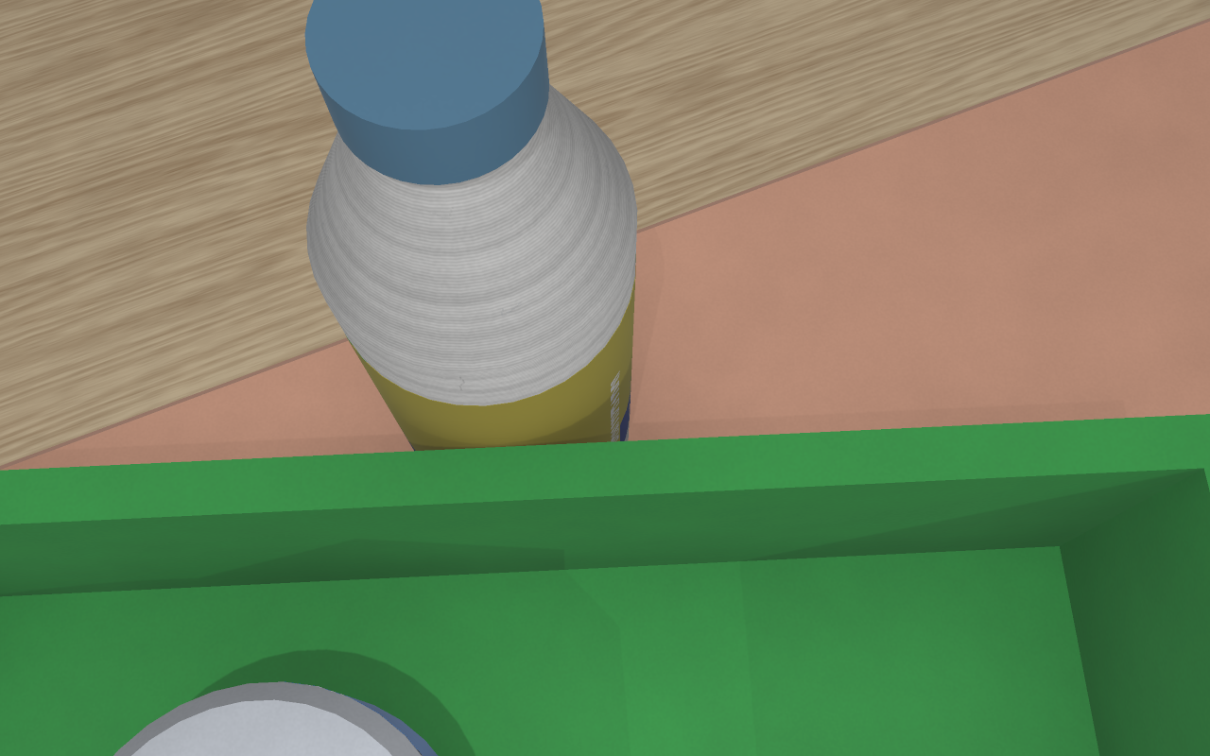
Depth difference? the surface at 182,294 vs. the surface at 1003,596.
About 33.3in
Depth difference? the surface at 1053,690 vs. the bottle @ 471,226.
About 4.3in
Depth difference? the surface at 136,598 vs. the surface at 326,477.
About 2.5in
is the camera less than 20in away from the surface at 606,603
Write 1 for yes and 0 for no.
1
